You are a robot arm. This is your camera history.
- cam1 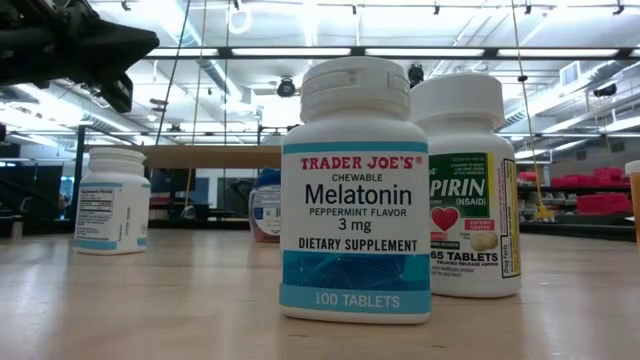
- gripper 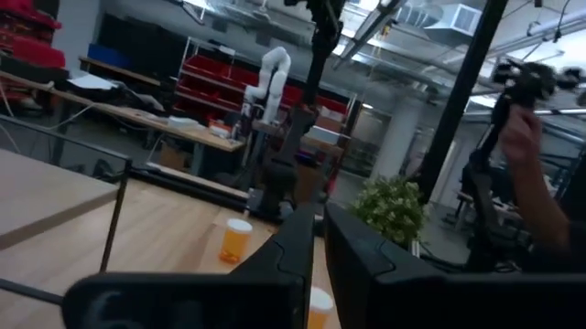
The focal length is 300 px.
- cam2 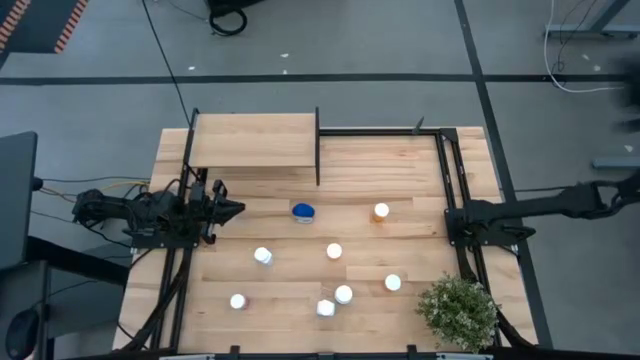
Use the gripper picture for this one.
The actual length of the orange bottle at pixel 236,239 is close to 7.6 centimeters.
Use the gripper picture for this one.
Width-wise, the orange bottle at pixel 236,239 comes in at 4.0 centimeters.
